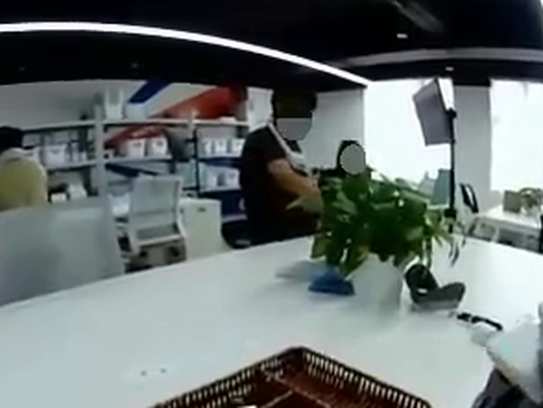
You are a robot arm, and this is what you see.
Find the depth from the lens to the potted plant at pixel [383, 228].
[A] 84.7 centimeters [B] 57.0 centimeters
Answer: A
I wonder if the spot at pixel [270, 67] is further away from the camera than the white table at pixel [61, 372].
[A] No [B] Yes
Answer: B
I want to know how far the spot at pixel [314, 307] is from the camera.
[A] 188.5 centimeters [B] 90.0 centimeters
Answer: B
